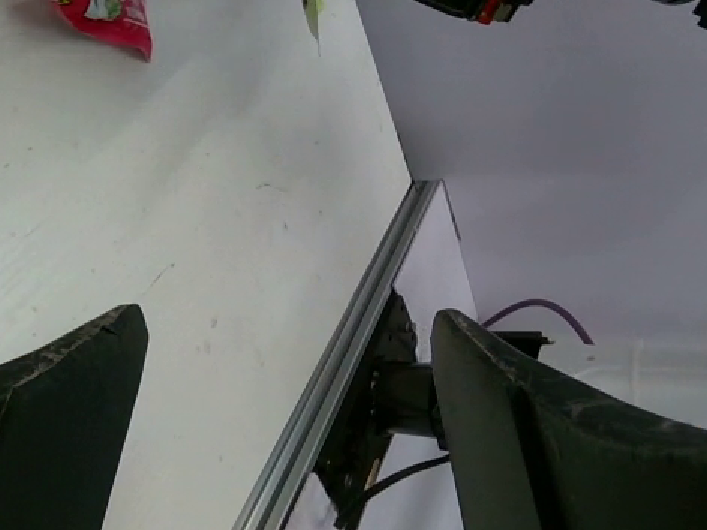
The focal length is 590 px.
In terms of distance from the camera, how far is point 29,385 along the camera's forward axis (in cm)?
8.9

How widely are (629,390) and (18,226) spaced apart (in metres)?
0.380

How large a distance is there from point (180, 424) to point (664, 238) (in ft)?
1.867

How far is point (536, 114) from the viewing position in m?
0.619

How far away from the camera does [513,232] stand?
0.730 m

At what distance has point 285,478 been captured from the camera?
16.07 inches

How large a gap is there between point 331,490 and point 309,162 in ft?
0.836

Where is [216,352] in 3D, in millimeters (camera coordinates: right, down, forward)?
(-82, 52, 347)

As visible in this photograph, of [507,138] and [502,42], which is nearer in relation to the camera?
[502,42]

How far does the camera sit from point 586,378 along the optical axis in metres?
0.420

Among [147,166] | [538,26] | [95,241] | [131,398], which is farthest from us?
[538,26]

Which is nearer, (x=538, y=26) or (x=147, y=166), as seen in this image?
(x=147, y=166)

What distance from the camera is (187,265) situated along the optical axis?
1.073ft

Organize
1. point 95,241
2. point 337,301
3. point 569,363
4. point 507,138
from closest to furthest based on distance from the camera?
point 95,241 → point 569,363 → point 337,301 → point 507,138

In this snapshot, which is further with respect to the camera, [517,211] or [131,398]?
[517,211]

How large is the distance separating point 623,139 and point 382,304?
0.301 metres

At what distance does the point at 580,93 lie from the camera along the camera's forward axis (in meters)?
0.592

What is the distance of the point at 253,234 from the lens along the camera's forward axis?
0.383 meters

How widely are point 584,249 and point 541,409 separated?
2.212 feet

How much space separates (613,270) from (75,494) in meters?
0.711

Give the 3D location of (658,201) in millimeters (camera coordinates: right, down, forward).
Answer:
(320, -67, 641)

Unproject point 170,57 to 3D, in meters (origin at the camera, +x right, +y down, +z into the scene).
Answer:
(-0.102, -0.115, 0.317)

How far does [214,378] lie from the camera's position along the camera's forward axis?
34.5 centimetres
